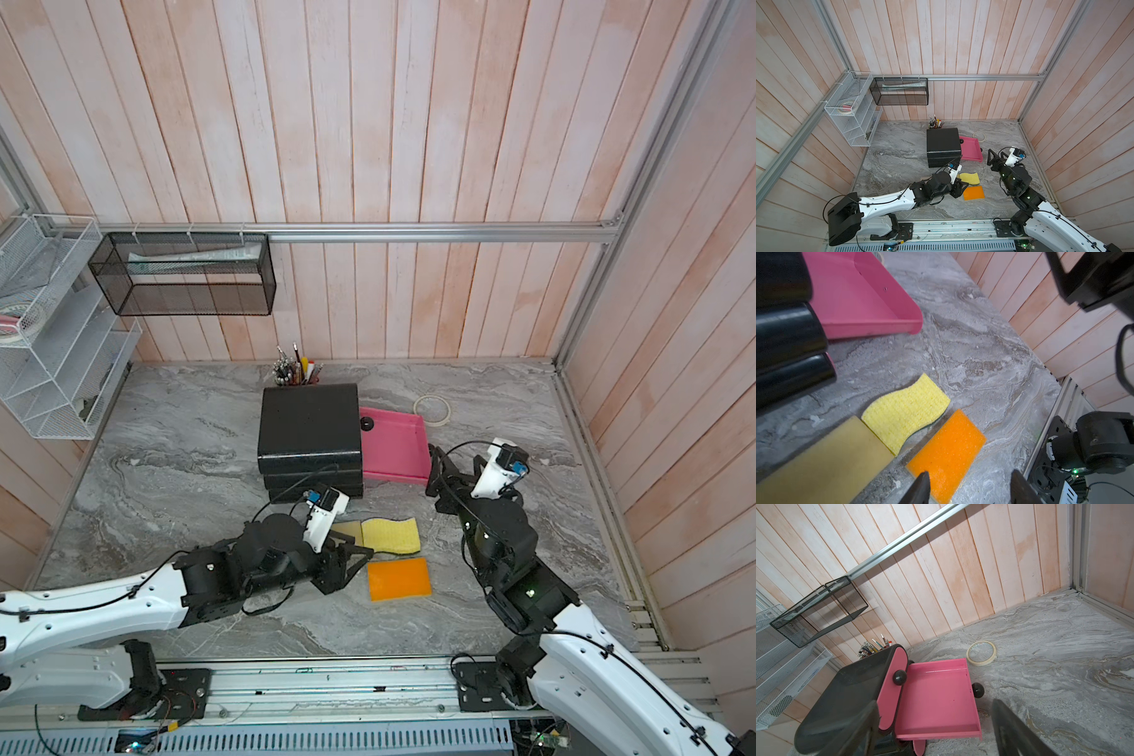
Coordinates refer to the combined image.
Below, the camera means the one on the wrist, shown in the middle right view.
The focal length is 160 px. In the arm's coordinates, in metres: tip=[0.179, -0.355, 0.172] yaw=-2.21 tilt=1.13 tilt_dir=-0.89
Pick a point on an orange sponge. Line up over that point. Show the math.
Orange sponge: pixel (947, 453)
Spot straight below the gripper: (914, 492)
Offset right in the picture ~ 0.034 m
Offset up in the picture ~ 0.044 m
Picture right, in the arm's axes = (cos(yaw), sin(yaw)) = (cos(-2.21), sin(-2.21)) = (-0.597, -0.803)
Picture up, in the arm's axes = (-sin(yaw), cos(yaw)) = (0.803, -0.597)
Move = offset right * picture right + offset up * picture up = 0.034 * (-0.597, -0.803) + 0.044 * (0.803, -0.597) = (0.015, -0.054) m
New position = tip + move = (0.179, -0.355) + (0.015, -0.054) = (0.194, -0.409) m
Length of the move = sqrt(0.015**2 + (-0.054)**2) = 0.056 m
Lined up to begin with (within 0.02 m)? 0.056 >= 0.02, so no
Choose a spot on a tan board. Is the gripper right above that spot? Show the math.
Tan board: pixel (811, 463)
Spot straight below the gripper: (914, 492)
Offset right in the picture ~ -0.110 m
Offset up in the picture ~ 0.020 m
Picture right, in the arm's axes = (cos(yaw), sin(yaw)) = (cos(-2.21), sin(-2.21)) = (-0.597, -0.803)
Picture up, in the arm's axes = (-sin(yaw), cos(yaw)) = (0.803, -0.597)
Move = offset right * picture right + offset up * picture up = -0.110 * (-0.597, -0.803) + 0.020 * (0.803, -0.597) = (0.082, 0.076) m
New position = tip + move = (0.179, -0.355) + (0.082, 0.076) = (0.261, -0.279) m
Length of the move = sqrt(0.082**2 + 0.076**2) = 0.112 m
Lined up (within 0.02 m)? 0.112 >= 0.02, so no
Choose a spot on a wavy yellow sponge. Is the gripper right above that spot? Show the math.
Wavy yellow sponge: pixel (904, 410)
Spot straight below the gripper: (914, 492)
Offset right in the picture ~ -0.034 m
Offset up in the picture ~ 0.089 m
Picture right, in the arm's axes = (cos(yaw), sin(yaw)) = (cos(-2.21), sin(-2.21)) = (-0.597, -0.803)
Picture up, in the arm's axes = (-sin(yaw), cos(yaw)) = (0.803, -0.597)
Move = offset right * picture right + offset up * picture up = -0.034 * (-0.597, -0.803) + 0.089 * (0.803, -0.597) = (0.092, -0.026) m
New position = tip + move = (0.179, -0.355) + (0.092, -0.026) = (0.271, -0.381) m
Length of the move = sqrt(0.092**2 + (-0.026)**2) = 0.096 m
Lined up (within 0.02 m)? 0.096 >= 0.02, so no
